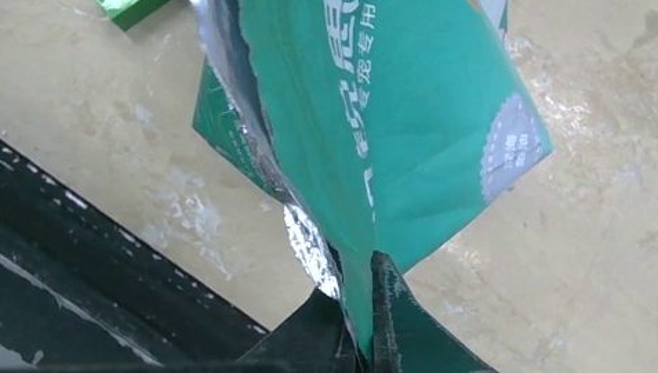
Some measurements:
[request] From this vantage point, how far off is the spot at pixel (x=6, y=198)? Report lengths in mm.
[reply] 432 millimetres
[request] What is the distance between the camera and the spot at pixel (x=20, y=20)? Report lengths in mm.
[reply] 436 millimetres
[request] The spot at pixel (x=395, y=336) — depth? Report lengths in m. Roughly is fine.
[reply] 0.09 metres
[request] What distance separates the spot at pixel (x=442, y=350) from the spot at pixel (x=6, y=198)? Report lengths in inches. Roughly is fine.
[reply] 17 inches
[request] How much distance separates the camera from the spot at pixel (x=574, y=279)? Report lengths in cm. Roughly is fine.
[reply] 46 centimetres
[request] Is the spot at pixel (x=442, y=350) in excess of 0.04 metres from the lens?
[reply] yes
